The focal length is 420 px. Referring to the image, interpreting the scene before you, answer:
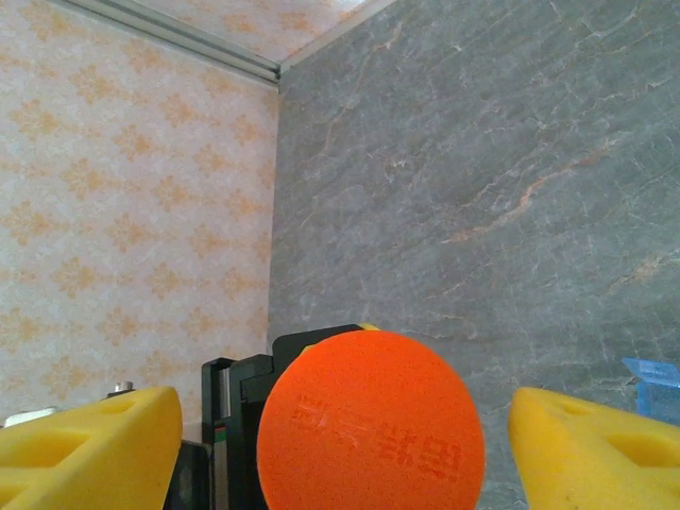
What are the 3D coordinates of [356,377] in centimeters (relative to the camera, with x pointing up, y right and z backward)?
(-2.4, 0.2, -7.9)

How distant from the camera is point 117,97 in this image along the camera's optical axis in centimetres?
63.6

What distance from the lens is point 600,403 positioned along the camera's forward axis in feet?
1.06

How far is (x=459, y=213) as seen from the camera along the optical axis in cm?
43.7

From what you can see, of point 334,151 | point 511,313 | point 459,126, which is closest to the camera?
point 511,313

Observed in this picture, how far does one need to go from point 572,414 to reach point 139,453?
80 mm

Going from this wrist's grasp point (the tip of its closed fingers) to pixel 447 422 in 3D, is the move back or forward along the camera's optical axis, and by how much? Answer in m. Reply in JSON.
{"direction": "back", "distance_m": 0.018}

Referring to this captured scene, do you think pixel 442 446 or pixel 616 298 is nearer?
pixel 442 446

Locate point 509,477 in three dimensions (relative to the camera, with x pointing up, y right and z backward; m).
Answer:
(-0.205, 0.150, -0.373)

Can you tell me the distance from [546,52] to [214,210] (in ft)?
1.83

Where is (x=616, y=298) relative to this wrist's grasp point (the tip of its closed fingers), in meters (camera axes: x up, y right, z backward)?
(-0.001, 0.212, -0.227)

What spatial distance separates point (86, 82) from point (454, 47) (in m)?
0.53

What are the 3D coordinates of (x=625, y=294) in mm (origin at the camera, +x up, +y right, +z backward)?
(-33, 216, -317)

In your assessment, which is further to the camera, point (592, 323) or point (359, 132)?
point (359, 132)

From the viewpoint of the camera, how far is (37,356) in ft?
1.85

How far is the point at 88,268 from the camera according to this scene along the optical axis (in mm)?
607

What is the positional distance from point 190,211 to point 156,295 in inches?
5.90

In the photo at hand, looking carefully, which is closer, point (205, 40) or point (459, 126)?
point (459, 126)

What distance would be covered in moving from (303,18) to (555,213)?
502 millimetres

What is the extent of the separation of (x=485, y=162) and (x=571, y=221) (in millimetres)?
106

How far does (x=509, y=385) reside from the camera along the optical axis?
0.38 meters

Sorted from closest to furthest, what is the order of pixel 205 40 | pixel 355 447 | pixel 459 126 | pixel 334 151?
pixel 355 447 → pixel 459 126 → pixel 334 151 → pixel 205 40

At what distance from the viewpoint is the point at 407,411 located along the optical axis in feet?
0.25

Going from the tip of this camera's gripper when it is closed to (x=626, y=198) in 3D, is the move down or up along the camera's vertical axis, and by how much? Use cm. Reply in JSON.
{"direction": "up", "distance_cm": 7.7}

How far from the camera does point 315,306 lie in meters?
0.61

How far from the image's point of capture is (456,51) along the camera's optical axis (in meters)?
0.46

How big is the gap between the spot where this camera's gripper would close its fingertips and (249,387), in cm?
7.6
